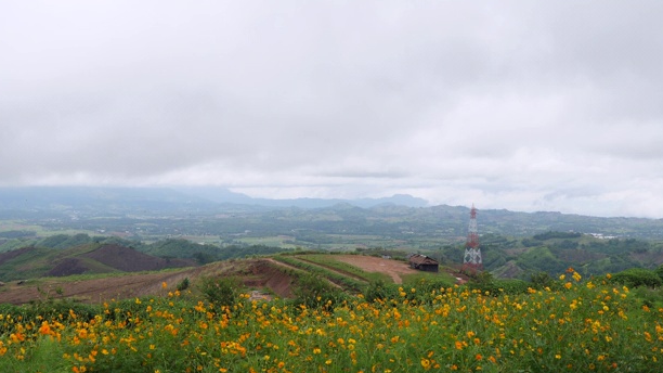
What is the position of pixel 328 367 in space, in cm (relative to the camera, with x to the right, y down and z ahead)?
(-3, 218, 497)

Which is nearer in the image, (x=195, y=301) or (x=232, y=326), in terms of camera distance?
(x=232, y=326)

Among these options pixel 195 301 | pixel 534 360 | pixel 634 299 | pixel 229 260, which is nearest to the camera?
pixel 534 360

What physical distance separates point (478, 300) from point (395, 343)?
10.9 ft

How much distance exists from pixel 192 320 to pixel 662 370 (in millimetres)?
6799

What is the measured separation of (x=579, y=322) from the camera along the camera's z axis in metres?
5.97

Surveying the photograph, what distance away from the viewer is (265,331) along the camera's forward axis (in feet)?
21.6

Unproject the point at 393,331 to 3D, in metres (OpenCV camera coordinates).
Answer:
(0.92, 2.14, 6.10)

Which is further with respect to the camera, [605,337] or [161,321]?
[161,321]

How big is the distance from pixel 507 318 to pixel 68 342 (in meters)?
6.60

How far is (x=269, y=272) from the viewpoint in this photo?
42.9 metres

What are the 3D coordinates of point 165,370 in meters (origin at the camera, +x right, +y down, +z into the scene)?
(-2.07, 2.30, 5.15)

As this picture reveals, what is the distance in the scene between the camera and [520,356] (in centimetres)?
521

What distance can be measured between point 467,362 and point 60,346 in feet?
17.6

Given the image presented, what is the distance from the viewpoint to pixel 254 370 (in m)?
4.80

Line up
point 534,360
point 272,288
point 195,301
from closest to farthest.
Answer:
1. point 534,360
2. point 195,301
3. point 272,288

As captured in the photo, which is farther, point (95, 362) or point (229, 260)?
point (229, 260)

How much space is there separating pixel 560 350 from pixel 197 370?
469 cm

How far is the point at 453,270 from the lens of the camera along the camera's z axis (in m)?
53.4

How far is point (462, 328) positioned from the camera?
626cm

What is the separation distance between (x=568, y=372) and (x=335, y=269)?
40115mm

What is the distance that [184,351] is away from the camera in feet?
18.8

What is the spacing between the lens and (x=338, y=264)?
4608 cm
